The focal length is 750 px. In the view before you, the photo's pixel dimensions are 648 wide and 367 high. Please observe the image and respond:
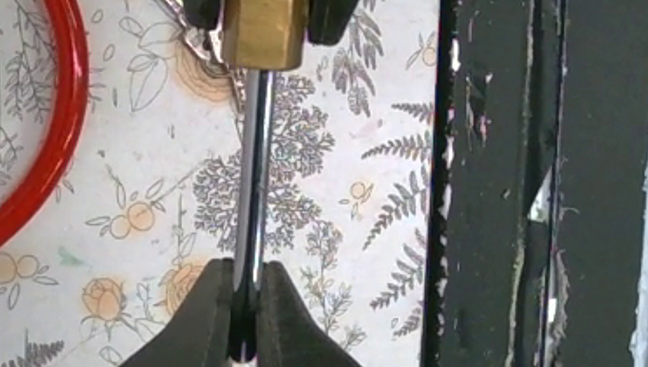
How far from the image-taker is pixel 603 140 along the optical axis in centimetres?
40.2

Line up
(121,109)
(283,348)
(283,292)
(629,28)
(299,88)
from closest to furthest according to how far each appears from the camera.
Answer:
(283,348) < (283,292) < (121,109) < (299,88) < (629,28)

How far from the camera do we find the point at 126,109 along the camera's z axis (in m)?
0.315

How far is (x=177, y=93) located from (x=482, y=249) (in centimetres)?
17.1

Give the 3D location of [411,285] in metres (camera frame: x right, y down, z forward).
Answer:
(0.041, 0.050, 0.372)

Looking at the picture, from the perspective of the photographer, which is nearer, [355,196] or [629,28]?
[355,196]

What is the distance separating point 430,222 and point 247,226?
0.851 feet

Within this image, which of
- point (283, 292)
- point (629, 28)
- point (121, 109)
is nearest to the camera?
point (283, 292)

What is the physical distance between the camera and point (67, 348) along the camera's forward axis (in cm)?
31.3

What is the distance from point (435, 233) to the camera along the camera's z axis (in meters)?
0.378

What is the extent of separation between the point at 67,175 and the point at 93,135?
0.020 metres

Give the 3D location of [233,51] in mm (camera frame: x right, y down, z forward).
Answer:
(-13, -19, 105)

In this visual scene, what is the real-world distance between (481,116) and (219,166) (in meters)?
0.134

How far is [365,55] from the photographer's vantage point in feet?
1.159

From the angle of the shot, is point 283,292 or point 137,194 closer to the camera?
point 283,292

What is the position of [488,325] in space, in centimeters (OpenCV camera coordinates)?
(8.2, 7.2, 38.9)

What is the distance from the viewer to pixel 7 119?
297 millimetres

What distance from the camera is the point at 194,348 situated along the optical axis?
0.096 metres

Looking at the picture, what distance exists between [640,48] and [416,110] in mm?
132

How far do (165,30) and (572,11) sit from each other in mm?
206

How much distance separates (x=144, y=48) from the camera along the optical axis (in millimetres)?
315

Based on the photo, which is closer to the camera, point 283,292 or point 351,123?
point 283,292

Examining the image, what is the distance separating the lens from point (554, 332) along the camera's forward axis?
0.401 metres
